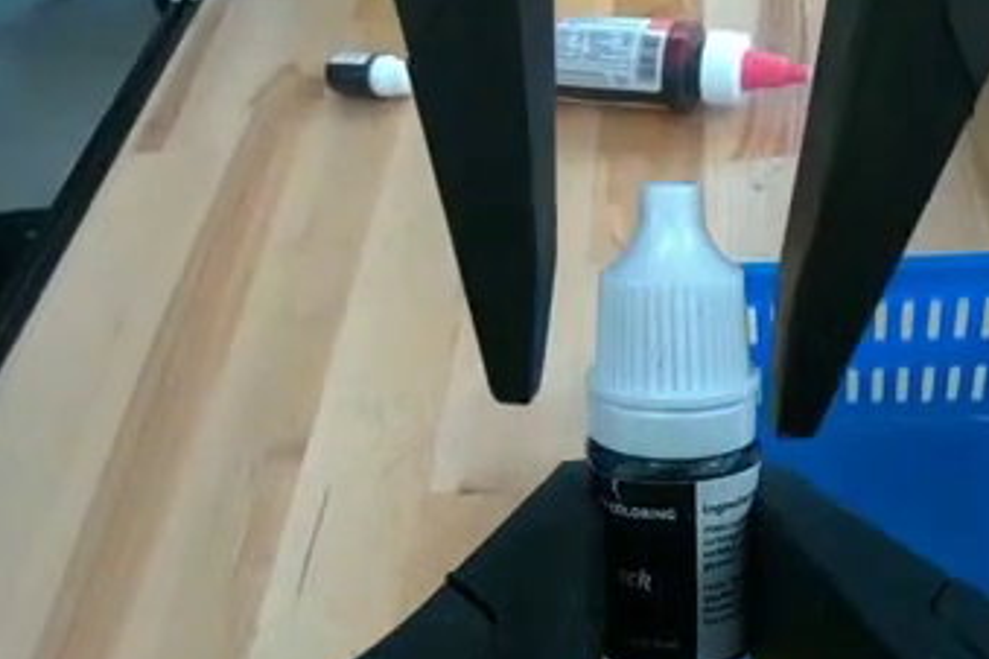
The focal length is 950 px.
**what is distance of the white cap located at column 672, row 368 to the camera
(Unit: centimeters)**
Approximately 8.8 centimeters.

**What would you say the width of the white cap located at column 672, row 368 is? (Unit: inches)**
Approximately 0.5 inches.

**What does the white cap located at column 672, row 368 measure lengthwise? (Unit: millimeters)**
Approximately 26 millimeters.

